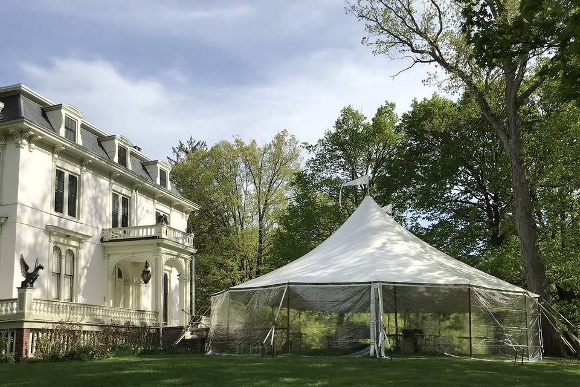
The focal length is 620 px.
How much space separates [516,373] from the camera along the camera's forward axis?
11805mm

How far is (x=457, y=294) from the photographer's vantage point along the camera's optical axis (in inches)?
665

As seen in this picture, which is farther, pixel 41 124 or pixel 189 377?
pixel 41 124

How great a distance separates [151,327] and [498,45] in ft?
57.4

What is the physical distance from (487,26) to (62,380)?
10.4 meters

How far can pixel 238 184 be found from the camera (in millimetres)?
39281

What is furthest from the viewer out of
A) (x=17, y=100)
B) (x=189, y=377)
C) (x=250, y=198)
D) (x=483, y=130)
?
(x=250, y=198)

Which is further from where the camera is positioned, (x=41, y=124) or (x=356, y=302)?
(x=41, y=124)

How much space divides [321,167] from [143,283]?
10.4 m

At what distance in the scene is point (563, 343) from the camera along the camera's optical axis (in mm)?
19078

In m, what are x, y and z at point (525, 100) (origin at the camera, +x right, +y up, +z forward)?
(10.04, 3.94, 26.23)

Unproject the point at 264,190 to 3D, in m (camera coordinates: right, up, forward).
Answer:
(-1.61, 0.17, 38.59)

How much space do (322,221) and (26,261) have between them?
14.1 meters

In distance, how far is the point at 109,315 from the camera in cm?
2216

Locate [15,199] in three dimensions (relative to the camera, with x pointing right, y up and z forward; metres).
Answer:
(-9.42, -0.22, 21.16)

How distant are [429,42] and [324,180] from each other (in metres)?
10.9

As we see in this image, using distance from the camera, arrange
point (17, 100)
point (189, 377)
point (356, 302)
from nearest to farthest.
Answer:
point (189, 377) → point (356, 302) → point (17, 100)

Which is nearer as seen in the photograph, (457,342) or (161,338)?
(457,342)

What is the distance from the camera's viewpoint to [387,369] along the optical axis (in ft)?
38.7

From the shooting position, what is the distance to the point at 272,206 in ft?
128

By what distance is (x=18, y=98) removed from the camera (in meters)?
22.4

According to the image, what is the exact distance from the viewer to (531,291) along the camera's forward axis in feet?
62.6

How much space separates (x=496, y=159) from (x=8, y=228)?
768 inches
